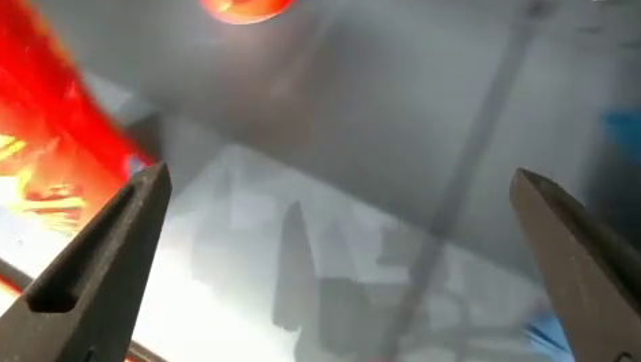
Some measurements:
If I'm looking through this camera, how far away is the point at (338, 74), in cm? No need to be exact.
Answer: about 30 centimetres
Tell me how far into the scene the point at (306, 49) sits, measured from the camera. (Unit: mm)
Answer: about 307 millimetres
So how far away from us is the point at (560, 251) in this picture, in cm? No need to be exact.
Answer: about 10 centimetres
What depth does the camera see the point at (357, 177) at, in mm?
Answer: about 267 millimetres
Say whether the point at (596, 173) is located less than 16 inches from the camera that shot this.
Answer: yes
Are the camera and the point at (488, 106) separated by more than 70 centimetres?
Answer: no
